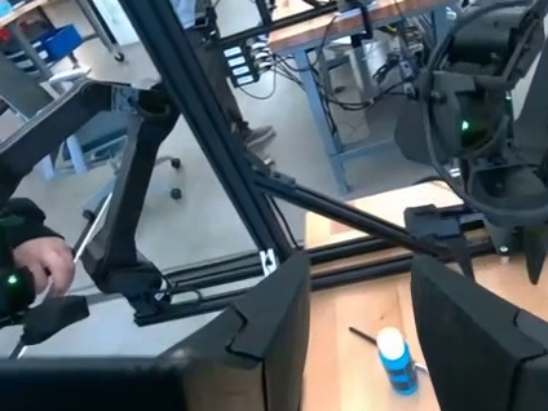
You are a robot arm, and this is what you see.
Question: Is the white cap at <389, 337> left or right of the gripper, and by how much?
Answer: 5.6 cm to the right

Question: Estimate depth: the white cap at <389, 337>.
Answer: about 44.6 cm

